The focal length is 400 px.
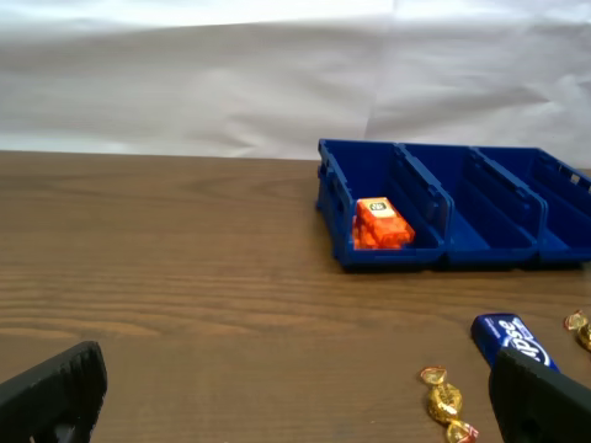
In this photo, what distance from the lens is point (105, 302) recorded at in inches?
13.22

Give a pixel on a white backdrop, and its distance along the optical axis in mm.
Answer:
[298,74], 548 mm

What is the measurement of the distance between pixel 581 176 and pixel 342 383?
1.203 feet

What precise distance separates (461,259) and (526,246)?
0.230 feet

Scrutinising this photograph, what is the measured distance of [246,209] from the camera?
1.593 ft

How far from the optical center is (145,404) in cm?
26.2

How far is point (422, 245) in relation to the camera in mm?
409

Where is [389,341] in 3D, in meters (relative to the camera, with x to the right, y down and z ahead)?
(0.077, 0.099, 0.329)

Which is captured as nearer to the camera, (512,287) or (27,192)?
(512,287)

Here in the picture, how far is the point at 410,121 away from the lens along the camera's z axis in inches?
23.86

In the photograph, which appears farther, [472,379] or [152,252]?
[152,252]

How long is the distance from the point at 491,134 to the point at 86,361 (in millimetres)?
677

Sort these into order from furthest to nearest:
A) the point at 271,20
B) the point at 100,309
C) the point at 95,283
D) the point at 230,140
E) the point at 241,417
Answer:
the point at 230,140 > the point at 271,20 > the point at 95,283 > the point at 100,309 > the point at 241,417

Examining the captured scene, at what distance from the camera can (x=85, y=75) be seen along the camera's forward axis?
0.520m

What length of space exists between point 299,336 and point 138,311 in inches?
5.37

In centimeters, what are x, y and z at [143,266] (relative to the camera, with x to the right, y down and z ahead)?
(-14.6, 4.3, 38.0)

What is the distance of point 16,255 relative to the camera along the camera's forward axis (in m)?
0.375

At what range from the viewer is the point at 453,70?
0.571 meters
